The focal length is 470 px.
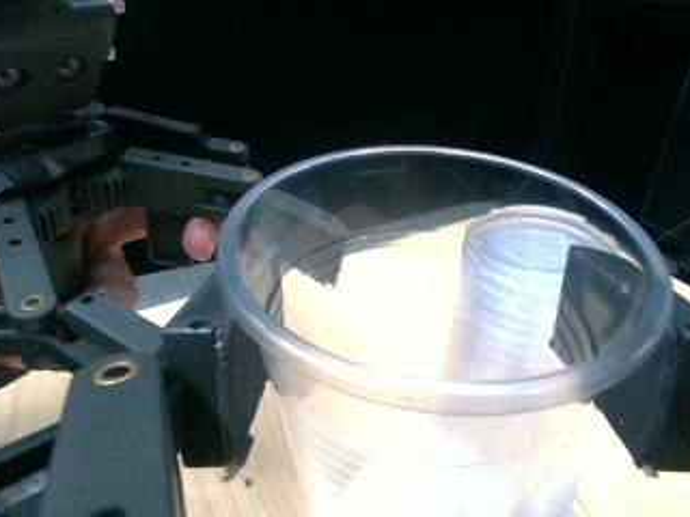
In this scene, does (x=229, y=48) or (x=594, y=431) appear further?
(x=229, y=48)

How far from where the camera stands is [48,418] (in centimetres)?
33.3

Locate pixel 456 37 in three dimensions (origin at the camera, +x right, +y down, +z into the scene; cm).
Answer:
(25.2, -49.8, 103.7)

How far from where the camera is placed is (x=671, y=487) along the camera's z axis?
260mm

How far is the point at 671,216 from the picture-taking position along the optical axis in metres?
1.299

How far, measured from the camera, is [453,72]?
1078 mm

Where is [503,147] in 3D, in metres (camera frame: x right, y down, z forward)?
(0.446, -0.311, 1.286)

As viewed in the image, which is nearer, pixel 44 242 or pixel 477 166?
pixel 477 166

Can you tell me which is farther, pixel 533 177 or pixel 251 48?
pixel 251 48

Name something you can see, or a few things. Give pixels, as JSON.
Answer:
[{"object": "single clear plastic cup", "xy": [436, 356]}]

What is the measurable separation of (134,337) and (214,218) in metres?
0.069

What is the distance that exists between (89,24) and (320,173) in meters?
0.111

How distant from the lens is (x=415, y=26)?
3.179 ft

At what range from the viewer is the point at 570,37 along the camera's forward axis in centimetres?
116.5

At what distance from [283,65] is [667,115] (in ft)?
3.407

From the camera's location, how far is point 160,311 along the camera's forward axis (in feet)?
1.403

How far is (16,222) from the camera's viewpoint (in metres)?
0.134

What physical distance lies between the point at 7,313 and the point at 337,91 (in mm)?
899
